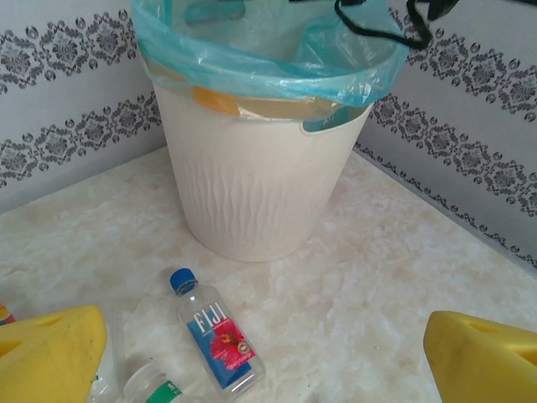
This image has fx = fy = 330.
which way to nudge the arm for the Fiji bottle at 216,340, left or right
left
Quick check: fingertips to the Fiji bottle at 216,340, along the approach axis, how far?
181 mm
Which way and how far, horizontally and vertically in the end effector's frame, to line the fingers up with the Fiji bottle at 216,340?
left: 51 mm and down: 211 mm
